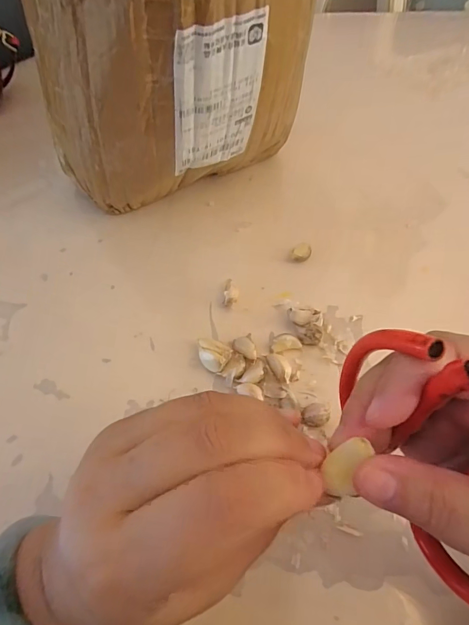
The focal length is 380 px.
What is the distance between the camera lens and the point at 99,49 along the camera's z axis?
0.245m

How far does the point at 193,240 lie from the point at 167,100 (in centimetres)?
13.5

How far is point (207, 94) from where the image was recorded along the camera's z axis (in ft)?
0.898

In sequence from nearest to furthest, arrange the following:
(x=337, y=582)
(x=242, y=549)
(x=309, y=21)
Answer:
1. (x=242, y=549)
2. (x=337, y=582)
3. (x=309, y=21)

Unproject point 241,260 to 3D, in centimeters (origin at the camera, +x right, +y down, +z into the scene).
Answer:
(0.6, -4.9, 36.5)

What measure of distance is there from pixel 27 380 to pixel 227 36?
285 mm

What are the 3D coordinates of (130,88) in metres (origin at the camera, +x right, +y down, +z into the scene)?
(-0.071, -0.152, 0.262)

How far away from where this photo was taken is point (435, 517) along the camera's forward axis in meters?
0.124

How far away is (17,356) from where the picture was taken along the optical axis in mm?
314

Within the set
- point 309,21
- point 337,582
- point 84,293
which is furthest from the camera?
point 84,293

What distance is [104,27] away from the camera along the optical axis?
0.761 ft

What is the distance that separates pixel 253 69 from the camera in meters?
0.279

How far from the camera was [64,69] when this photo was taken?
27.0 cm

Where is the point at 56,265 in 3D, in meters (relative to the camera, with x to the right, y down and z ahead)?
(-0.168, -0.045, 0.363)

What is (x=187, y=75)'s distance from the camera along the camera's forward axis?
25.6cm

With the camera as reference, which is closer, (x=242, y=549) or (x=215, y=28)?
(x=242, y=549)

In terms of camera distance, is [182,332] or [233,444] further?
[182,332]

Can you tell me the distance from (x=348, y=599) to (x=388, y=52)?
1013 mm

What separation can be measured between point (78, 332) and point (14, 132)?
0.324 m

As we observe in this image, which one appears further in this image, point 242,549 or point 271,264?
point 271,264

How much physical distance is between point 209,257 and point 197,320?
70mm

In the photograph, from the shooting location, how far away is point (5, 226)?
0.398 m

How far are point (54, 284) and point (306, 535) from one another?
0.948ft
